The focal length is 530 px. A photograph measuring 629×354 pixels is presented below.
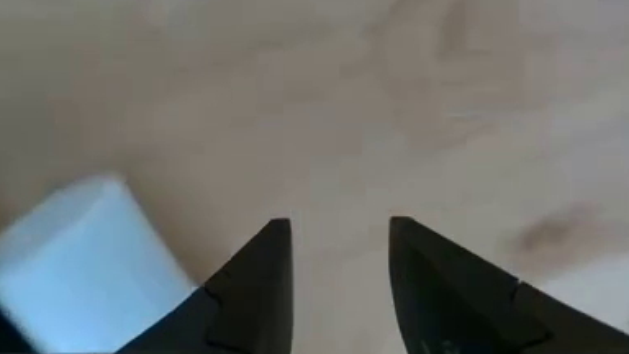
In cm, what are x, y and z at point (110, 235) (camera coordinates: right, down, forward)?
(-5.0, 1.4, 13.0)

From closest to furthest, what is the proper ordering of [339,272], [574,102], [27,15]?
[27,15]
[574,102]
[339,272]

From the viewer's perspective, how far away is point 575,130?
0.498 feet

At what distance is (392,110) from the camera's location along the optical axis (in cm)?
14.4

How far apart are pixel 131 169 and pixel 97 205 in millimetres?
19

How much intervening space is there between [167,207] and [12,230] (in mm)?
42

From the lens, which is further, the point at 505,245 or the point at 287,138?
the point at 505,245

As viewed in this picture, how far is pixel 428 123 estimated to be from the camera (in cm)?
14.7

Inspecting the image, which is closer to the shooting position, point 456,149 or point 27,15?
point 27,15

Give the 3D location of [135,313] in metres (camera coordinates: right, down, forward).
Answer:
(-0.045, 0.034, 0.134)

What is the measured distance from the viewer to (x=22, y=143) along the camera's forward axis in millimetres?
139

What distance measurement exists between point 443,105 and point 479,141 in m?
0.02

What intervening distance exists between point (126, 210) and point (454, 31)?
3.80 inches

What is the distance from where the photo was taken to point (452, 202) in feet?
0.52

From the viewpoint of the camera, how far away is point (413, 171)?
6.05 inches

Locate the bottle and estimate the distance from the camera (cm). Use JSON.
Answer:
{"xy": [79, 281], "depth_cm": 12.5}

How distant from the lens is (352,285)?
0.561ft

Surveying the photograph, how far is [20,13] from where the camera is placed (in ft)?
0.40
